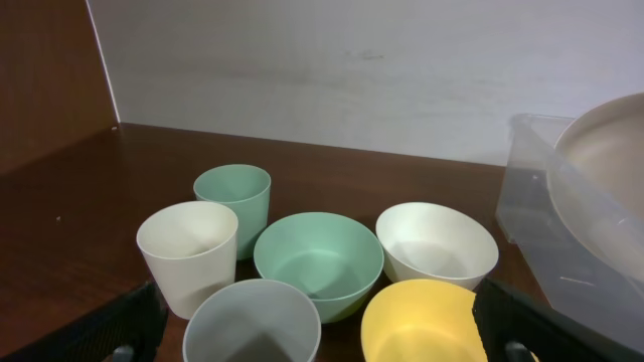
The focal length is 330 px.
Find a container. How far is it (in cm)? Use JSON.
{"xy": [254, 323], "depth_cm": 22.9}
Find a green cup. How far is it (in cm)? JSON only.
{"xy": [233, 185], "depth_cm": 37.3}
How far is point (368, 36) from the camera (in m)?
0.539
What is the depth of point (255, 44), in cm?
58.1
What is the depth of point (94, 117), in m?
0.648
